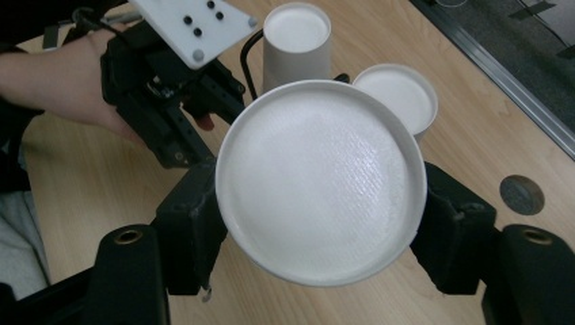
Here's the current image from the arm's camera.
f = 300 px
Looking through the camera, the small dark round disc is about 13.8 in away.
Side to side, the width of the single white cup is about 2.2 in.
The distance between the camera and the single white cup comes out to 3.2 in.
